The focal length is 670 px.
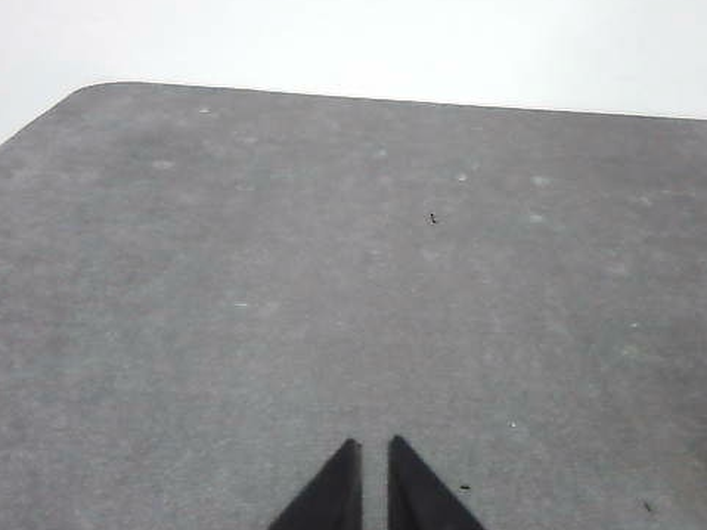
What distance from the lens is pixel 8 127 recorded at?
737mm

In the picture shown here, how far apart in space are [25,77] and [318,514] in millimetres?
736

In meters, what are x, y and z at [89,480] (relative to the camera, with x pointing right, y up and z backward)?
(-0.103, -0.084, -0.262)

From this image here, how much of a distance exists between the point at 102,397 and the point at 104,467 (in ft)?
0.14

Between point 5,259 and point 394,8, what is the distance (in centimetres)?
43.8

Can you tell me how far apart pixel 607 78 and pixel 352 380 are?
52.2cm

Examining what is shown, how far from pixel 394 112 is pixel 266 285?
1.136 feet

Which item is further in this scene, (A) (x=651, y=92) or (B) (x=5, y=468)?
(A) (x=651, y=92)

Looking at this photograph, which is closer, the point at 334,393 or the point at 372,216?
the point at 334,393

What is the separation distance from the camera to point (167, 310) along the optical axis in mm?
364

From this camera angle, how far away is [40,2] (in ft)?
2.21

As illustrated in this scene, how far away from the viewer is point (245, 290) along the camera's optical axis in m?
0.39

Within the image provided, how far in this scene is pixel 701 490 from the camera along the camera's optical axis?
0.27 meters

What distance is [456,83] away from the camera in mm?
704

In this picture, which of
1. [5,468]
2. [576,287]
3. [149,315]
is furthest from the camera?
[576,287]

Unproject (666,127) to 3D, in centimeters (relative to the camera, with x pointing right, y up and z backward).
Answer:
(31.9, 14.0, -68.4)

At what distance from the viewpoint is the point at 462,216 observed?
1.586 ft

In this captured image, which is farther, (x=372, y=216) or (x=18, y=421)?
(x=372, y=216)

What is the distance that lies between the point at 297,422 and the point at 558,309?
17.5cm

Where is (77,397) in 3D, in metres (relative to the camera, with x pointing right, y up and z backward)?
(-0.123, -0.060, -0.302)

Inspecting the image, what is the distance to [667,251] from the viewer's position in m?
0.45

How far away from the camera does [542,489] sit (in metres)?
0.27

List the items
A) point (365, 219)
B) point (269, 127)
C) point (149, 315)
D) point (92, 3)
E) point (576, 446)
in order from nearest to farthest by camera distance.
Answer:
point (576, 446)
point (149, 315)
point (365, 219)
point (269, 127)
point (92, 3)
